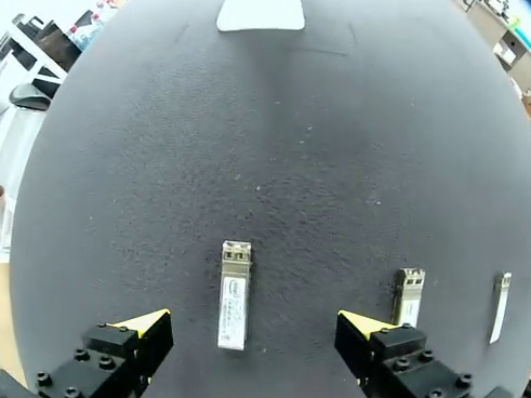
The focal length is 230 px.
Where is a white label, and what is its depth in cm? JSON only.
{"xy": [234, 307], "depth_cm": 10.9}
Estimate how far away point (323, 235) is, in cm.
11.4
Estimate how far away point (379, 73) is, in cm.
12.5
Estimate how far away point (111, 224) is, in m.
0.128
